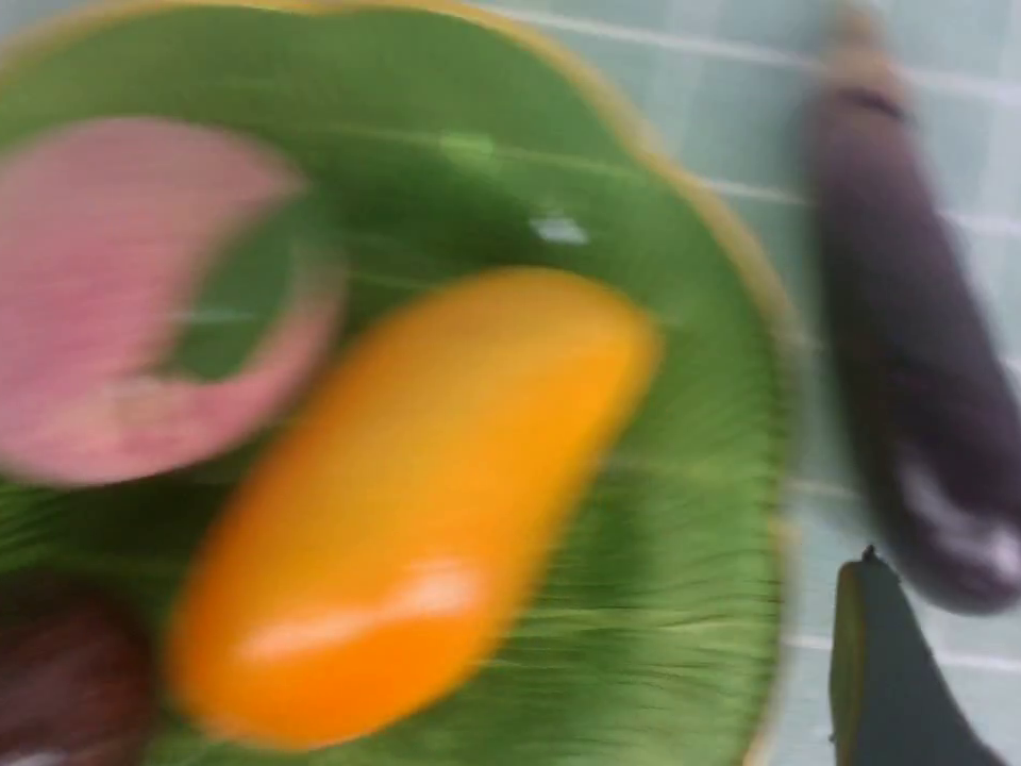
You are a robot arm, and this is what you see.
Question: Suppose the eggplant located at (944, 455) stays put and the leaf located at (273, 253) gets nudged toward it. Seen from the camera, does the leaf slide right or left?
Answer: right

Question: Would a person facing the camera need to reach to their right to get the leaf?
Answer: yes

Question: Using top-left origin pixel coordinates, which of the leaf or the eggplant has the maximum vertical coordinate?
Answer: the eggplant

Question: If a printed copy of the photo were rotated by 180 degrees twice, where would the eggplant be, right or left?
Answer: right

